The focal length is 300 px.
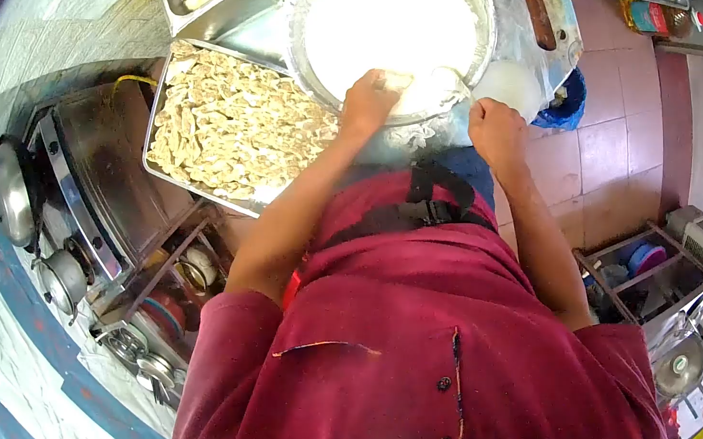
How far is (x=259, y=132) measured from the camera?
1.984ft

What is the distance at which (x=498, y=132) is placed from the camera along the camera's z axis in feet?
1.18

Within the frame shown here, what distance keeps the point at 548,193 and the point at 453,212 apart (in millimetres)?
1377

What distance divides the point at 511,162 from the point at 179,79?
27.28 inches

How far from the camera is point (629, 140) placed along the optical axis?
1.13 meters

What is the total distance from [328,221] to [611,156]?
1.77 metres

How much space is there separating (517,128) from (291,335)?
15.17 inches

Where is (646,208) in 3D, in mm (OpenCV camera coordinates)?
(2058, -122, 1290)

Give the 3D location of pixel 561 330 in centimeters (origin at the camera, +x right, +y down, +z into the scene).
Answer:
(19.4, 10.4, 20.9)

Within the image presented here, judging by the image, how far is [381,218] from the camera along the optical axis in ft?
1.17

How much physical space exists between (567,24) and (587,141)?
1.07 metres

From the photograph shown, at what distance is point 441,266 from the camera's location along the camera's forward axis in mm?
286

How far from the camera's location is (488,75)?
53.4cm

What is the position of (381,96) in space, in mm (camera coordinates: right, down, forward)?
(43, -200, 445)

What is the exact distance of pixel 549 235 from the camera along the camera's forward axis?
34.5cm

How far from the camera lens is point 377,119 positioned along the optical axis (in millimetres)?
436

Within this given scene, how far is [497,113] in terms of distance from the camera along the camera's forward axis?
35.6cm
